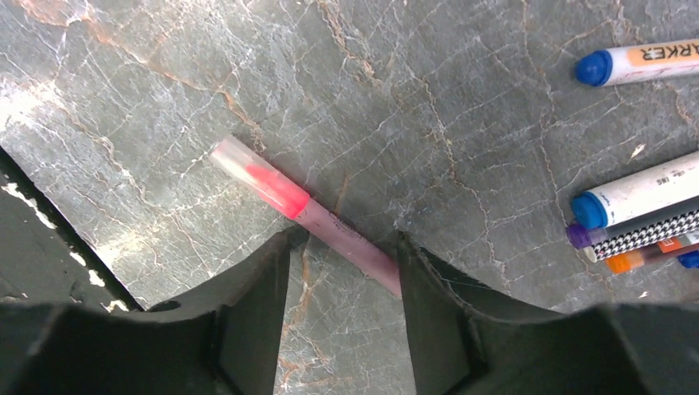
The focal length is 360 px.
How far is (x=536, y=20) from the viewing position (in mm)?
119

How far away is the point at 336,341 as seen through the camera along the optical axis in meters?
0.176

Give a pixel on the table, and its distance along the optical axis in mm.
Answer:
(462, 108), 130 mm

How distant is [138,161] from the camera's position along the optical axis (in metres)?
0.140

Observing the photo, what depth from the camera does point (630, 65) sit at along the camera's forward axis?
0.113 meters

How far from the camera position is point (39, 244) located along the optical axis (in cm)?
15.6

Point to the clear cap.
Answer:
(235, 158)

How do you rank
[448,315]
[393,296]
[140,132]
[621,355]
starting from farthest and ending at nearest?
[393,296], [140,132], [448,315], [621,355]

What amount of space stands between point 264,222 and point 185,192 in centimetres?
3.4

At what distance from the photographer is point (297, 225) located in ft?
0.493

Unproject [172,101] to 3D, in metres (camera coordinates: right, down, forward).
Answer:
(-0.065, -0.036, 0.131)

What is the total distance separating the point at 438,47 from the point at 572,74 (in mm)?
49

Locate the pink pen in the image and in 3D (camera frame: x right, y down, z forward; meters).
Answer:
(313,216), at (-0.014, 0.007, 0.144)

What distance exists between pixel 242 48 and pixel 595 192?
0.140m

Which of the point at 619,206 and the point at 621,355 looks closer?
the point at 621,355

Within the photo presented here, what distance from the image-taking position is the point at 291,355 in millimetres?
180

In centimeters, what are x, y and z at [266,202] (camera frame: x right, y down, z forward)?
(-3.2, 0.1, 14.0)

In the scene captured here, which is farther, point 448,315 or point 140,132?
point 140,132

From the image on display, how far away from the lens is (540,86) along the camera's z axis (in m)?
0.127

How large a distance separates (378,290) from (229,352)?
0.101 m
